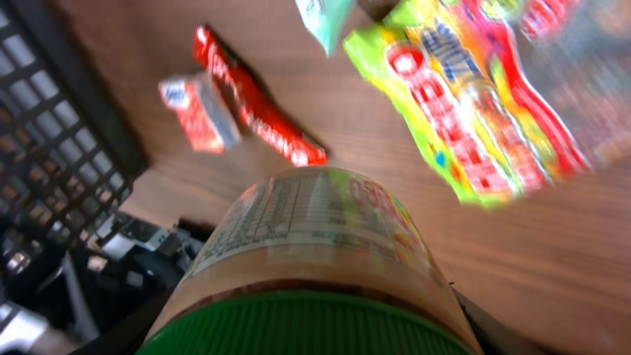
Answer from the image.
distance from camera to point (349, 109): 24cm
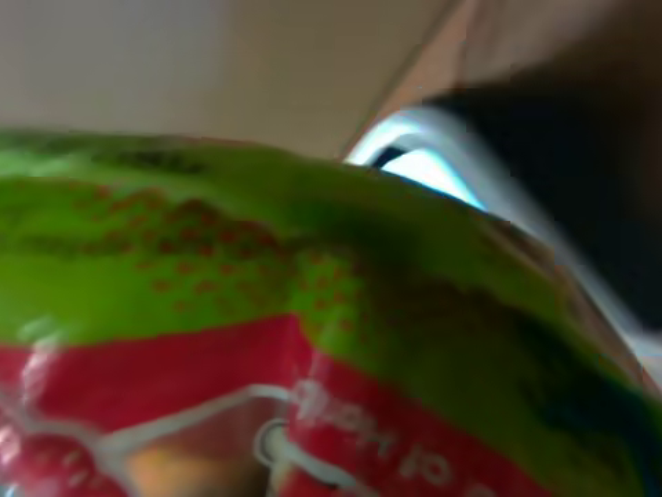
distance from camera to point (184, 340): 6cm
